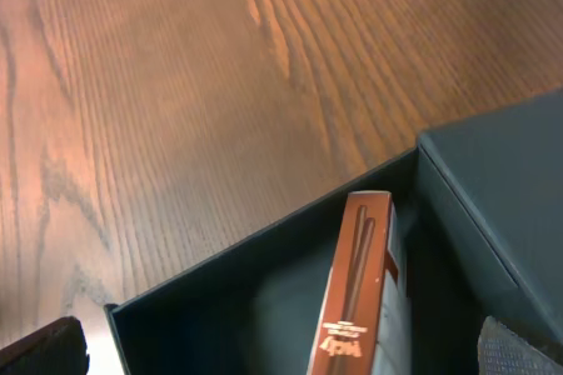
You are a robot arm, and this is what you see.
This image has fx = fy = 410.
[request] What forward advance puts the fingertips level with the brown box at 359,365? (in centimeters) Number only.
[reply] 2.9
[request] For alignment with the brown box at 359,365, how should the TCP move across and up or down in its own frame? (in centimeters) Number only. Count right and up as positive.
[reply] (2.8, -3.5)
